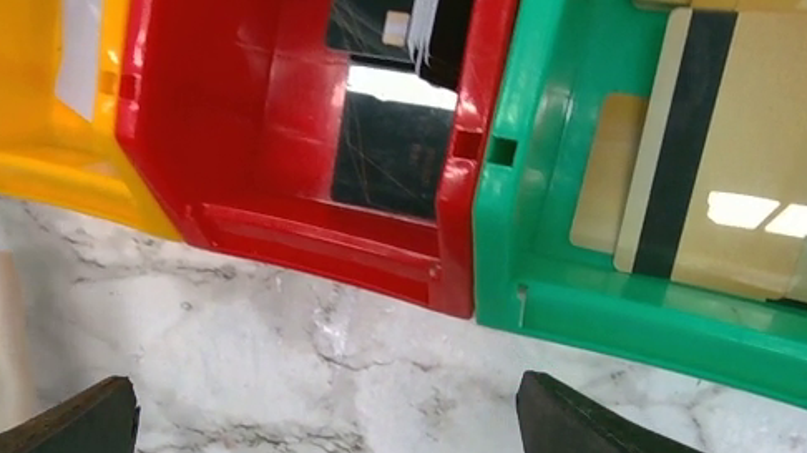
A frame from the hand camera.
**Question:** In terms of the image's left and right, which way does the green plastic bin at (558, 289) go to reach the red bin at (231, 90)?
**Answer:** left

**Question:** To head to the green plastic bin at (558, 289), should the red bin at (231, 90) move down or up in the image?
**Answer:** down

